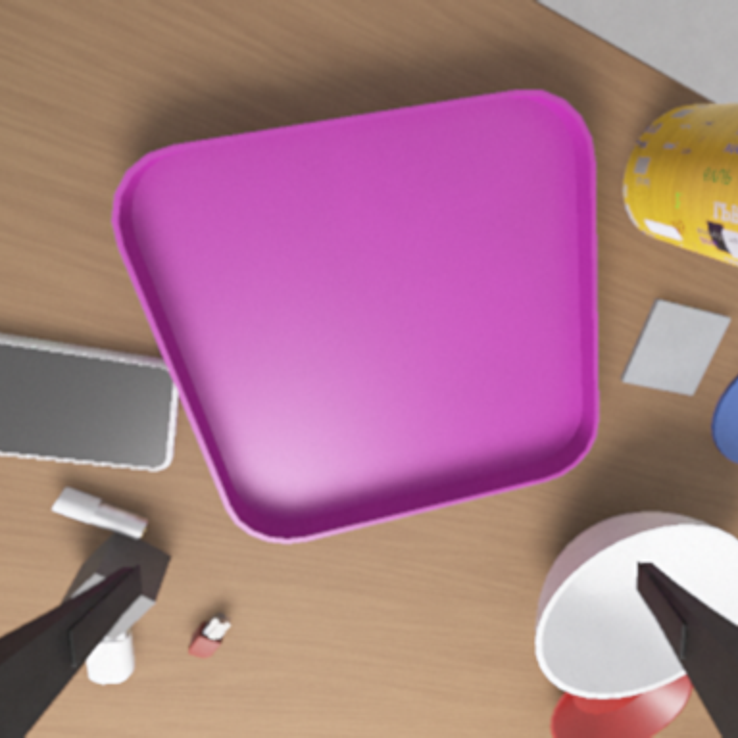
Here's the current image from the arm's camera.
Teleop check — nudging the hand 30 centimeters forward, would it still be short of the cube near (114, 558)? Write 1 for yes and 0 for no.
0
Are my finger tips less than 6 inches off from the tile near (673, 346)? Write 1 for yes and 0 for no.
0
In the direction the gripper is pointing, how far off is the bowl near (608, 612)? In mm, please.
I'd say 312 millimeters.
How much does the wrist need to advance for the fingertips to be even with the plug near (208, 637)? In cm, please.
24.1 centimeters in the pointing direction.
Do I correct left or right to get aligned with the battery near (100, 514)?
That's left.
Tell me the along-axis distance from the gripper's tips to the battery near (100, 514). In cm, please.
Estimated 20.1 centimeters.
